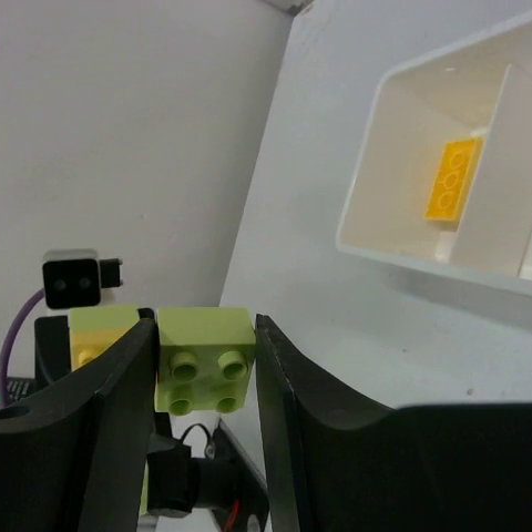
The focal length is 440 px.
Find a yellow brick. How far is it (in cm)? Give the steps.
Pixel: (460, 154)
Opposite edges: (442, 219), (465, 140)
Size in pixels = √((465 - 442)² + (219 - 140)²) = 82 px
True size ≈ 6.3 cm
Distance from the camera = focal length · true size / size in pixels = 440 · 6.3 / 82 = 33.8 cm
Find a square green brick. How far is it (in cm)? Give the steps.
Pixel: (206, 357)
Opposite edges: (205, 307), (205, 409)
Size in pixels = 409 - 307 = 102 px
True size ≈ 3.5 cm
Distance from the camera = focal length · true size / size in pixels = 440 · 3.5 / 102 = 15.1 cm
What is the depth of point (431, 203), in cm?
34.7
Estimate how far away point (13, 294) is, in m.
0.76
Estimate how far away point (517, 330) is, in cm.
28.7
